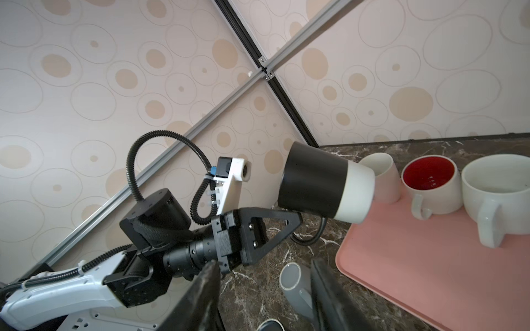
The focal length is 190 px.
To bring the tool in line with the handle located at [422, 214], nudge it right.
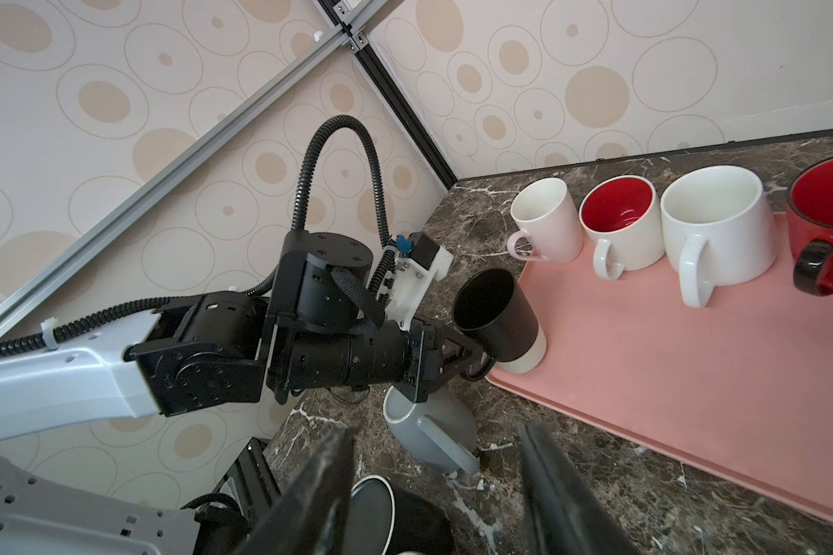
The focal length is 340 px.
To bring the tool in line with the handle located at [461, 456], nudge it right.
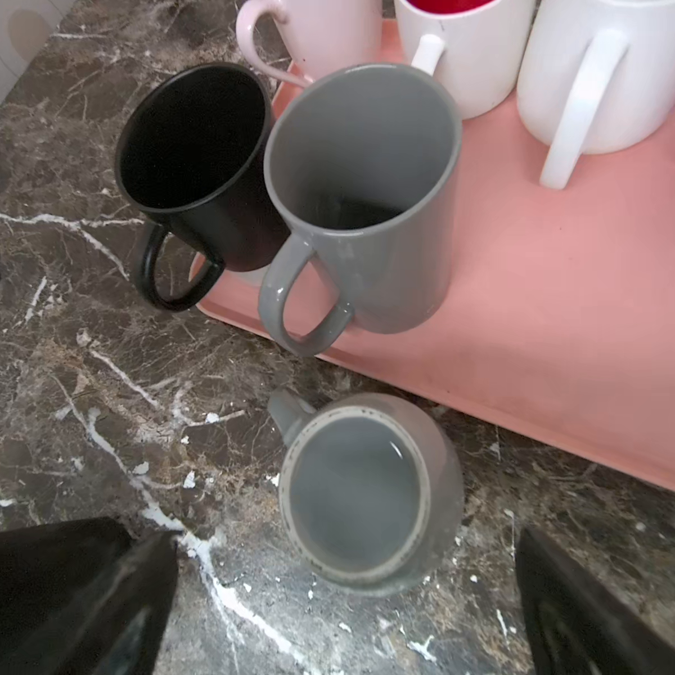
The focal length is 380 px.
To bring the tool in line with the handle located at [610, 45], nudge it right.
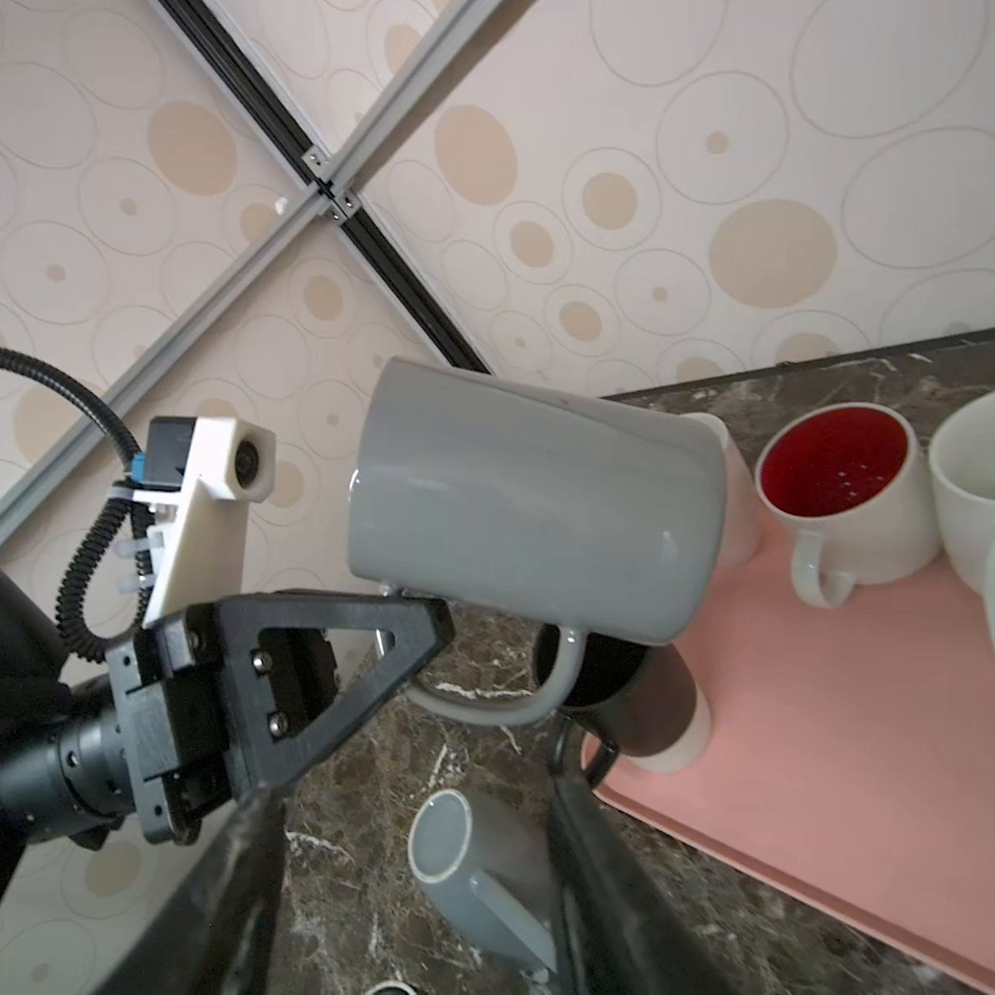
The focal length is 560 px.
To bring the tool in line with the pink tray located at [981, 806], nudge it right.
